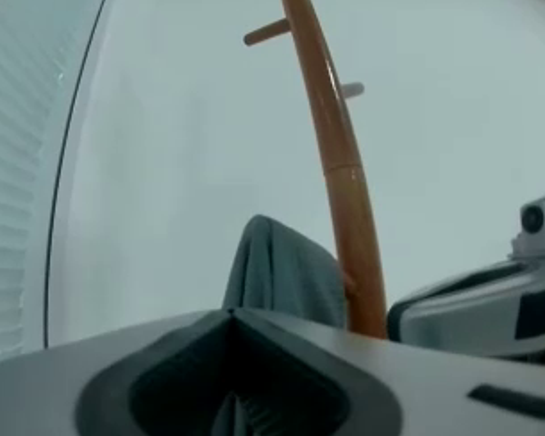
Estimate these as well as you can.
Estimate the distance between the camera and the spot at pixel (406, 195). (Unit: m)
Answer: 0.609m.
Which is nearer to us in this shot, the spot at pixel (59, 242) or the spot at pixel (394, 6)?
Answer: The spot at pixel (59, 242).
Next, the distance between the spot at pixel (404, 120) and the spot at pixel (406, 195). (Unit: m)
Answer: 0.193m.
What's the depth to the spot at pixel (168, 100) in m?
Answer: 0.525m.
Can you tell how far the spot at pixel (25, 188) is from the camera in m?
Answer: 0.216m.
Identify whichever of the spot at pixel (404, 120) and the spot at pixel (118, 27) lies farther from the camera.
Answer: The spot at pixel (404, 120).
